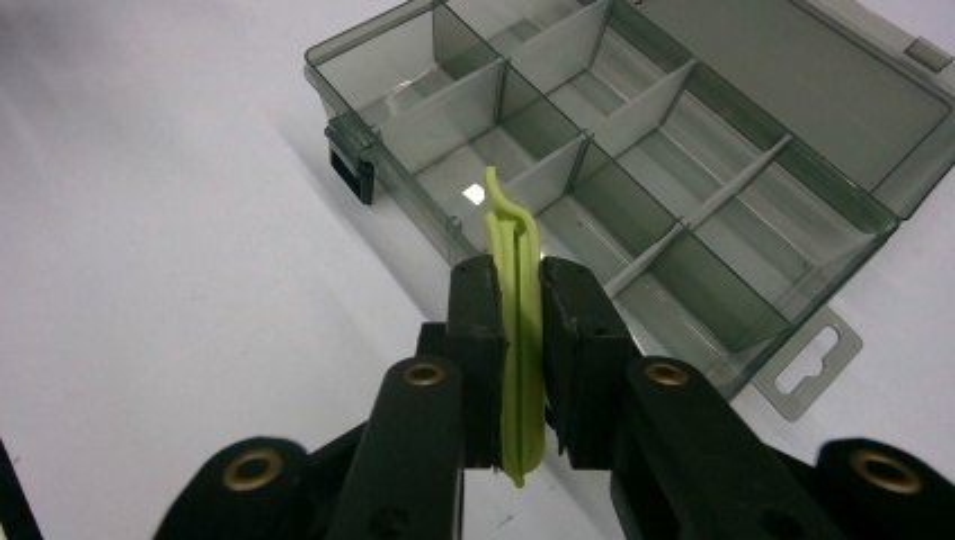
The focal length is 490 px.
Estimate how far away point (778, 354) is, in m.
0.158
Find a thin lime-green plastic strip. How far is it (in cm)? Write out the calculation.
Location: (507, 223)
Endpoints: (509, 202), (530, 471)
Apparent size = sqrt((530 - 509)^2 + (471 - 202)^2) = 270 px
Real size: about 4.7 cm
Depth = focal length * real size / apparent size = 490 * 4.7 / 270 = 8.5 cm
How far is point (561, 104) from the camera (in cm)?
24.1
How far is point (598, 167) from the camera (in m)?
0.188
